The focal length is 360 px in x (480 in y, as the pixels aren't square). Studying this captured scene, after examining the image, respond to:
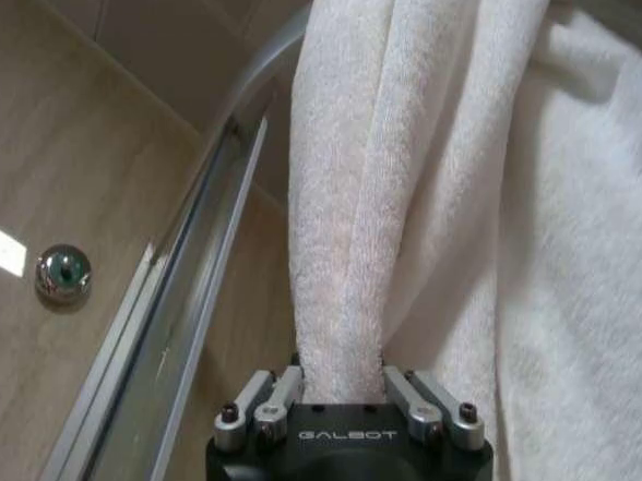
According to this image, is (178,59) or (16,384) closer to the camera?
(16,384)

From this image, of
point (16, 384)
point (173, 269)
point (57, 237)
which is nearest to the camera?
point (173, 269)

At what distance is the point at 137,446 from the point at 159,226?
630 millimetres

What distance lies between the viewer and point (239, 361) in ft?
2.772

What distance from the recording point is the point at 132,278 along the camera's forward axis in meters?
0.744

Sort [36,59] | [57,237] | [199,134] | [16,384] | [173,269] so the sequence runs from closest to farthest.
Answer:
[173,269] < [16,384] < [57,237] < [36,59] < [199,134]

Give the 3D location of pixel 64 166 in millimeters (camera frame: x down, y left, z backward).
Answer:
(-119, 547, -748)

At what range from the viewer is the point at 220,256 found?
0.361 m

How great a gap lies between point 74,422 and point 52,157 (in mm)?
425

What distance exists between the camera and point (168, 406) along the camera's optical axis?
10.91 inches

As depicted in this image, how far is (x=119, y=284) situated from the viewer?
0.730m

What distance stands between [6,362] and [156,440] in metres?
0.496

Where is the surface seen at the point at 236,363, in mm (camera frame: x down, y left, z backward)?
(221, 202, -837)

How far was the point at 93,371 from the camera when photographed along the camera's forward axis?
622 millimetres

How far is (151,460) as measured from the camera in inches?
10.11

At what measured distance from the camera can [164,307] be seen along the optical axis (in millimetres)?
354

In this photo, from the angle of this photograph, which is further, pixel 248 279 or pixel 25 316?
pixel 248 279

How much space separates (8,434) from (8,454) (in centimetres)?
2.2

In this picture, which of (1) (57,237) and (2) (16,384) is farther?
(1) (57,237)

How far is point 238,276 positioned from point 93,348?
359mm

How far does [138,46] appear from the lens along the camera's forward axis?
2.904 ft

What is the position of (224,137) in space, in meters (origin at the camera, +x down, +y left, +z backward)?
(-0.117, 0.148, -0.543)

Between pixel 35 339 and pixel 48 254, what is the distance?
121 millimetres
